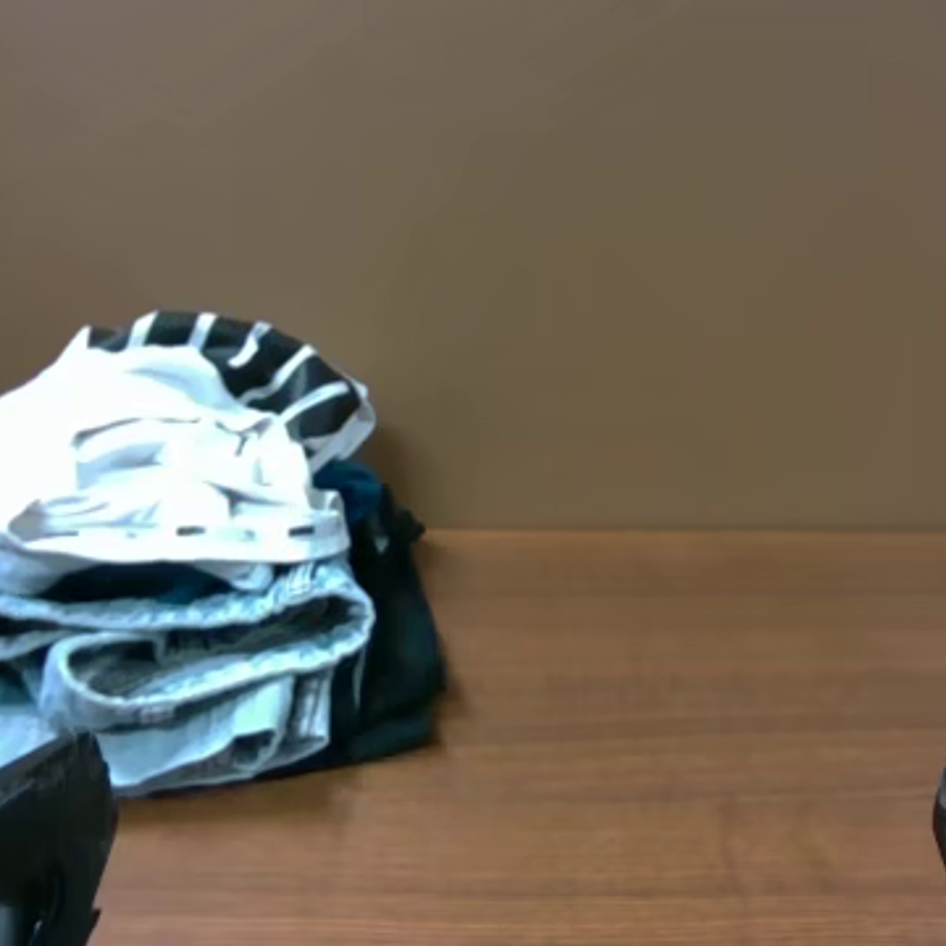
How far are the fingers' ends from the grey garment located at 195,681?
A) 34 inches
B) 13 inches
C) 8 inches
D) 21 inches

B

